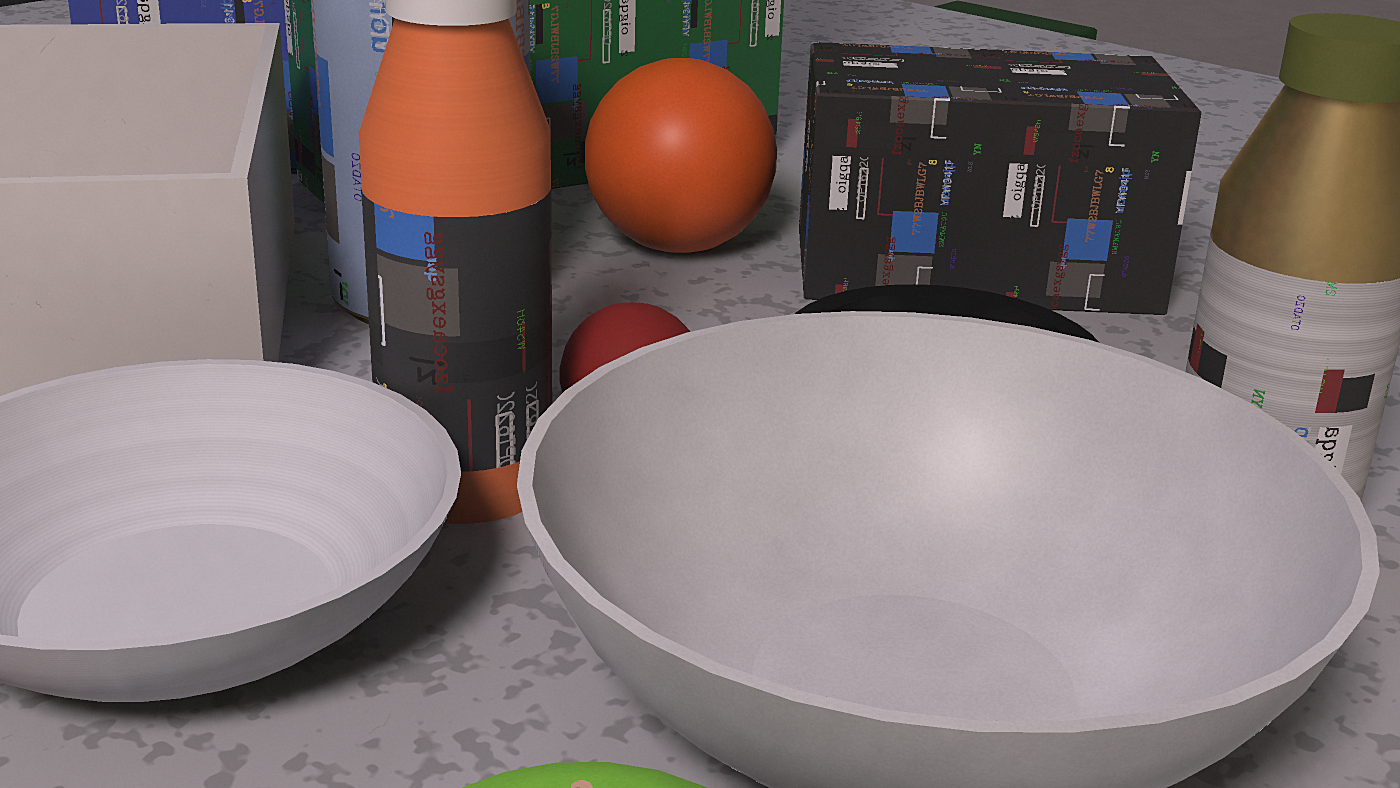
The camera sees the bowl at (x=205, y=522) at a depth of 40.1 cm.
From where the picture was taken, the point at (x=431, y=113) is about 37.1 cm away.
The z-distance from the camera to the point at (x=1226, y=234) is 38.6 cm.
